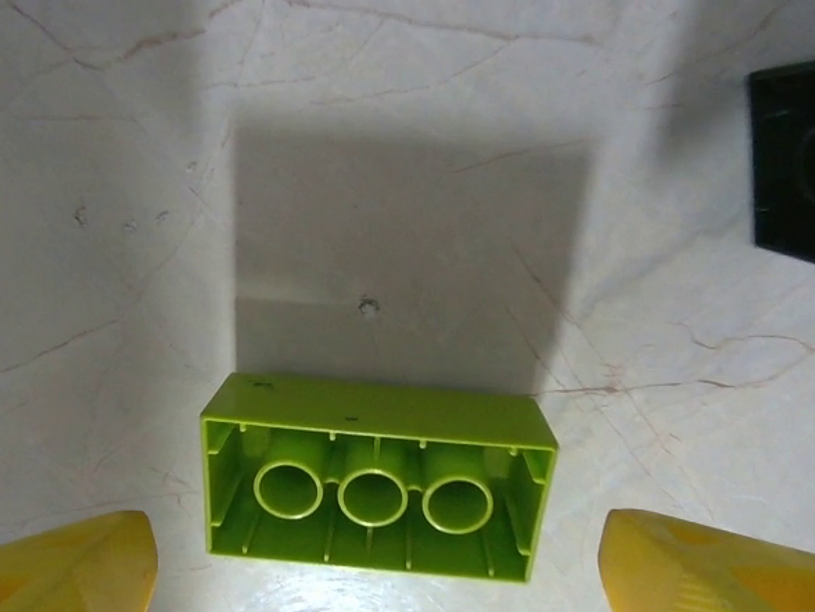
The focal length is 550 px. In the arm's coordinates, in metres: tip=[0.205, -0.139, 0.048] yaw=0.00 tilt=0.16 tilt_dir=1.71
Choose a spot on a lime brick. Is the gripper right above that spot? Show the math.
Lime brick: at (377, 479)
Spot straight below the gripper: (377, 502)
Gap right in the image ≈ 0.000 m
Gap up in the image ≈ 0.000 m
Image right, in the arm's axes = (cos(yaw), sin(yaw)) = (cos(0.00), sin(0.00)) = (1.000, 0.000)
Image up, in the arm's axes = (-sin(yaw), cos(yaw)) = (0.000, 1.000)
Move = gap right · image right + gap up · image up = 0.000 · (1.000, 0.000) + 0.000 · (0.000, 1.000) = (0.000, 0.000) m
Target = tip + move = (0.205, -0.139) + (0.000, 0.000) = (0.205, -0.139) m
Distance to move = √(0.000² + 0.000²) = 0.000 m
Lined up (within 0.02 m)? 0.000 < 0.02, so yes
